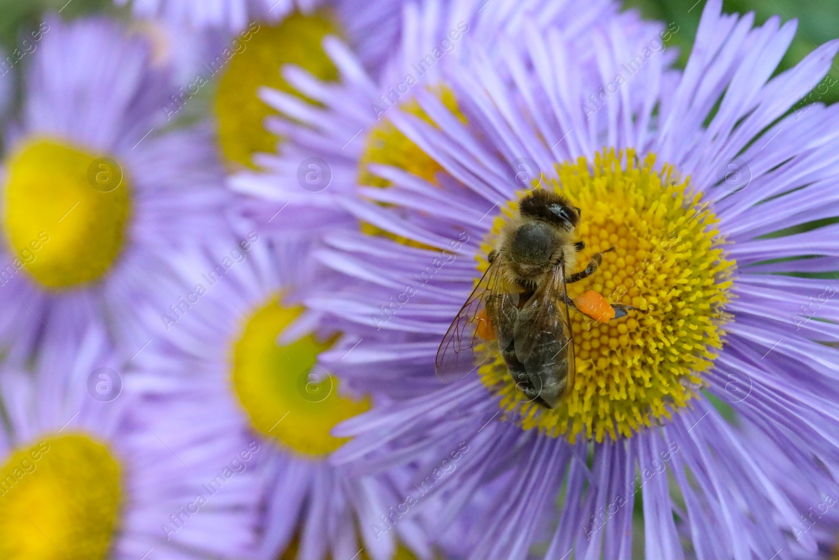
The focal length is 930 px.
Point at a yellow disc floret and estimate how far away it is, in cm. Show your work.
Location: (642, 278)
Edges: (602, 440), (654, 158)
Span in pixels = sqrt((654 - 602)^2 + (440 - 158)^2) = 287 px
Real span: about 1.7 cm
Distance from the camera = focal length * real span / span in pixels = 930 * 1.7 / 287 = 5.5 cm
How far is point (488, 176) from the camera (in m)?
0.060
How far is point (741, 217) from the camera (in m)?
0.057
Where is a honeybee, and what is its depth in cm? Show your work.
Location: (525, 302)
Edges: (510, 373), (559, 196)
Span in pixels = sqrt((559 - 510)^2 + (373 - 196)^2) = 184 px
Real span: about 1.0 cm
Distance from the camera = focal length * real span / span in pixels = 930 * 1.0 / 184 = 5.1 cm
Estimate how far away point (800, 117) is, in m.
0.056
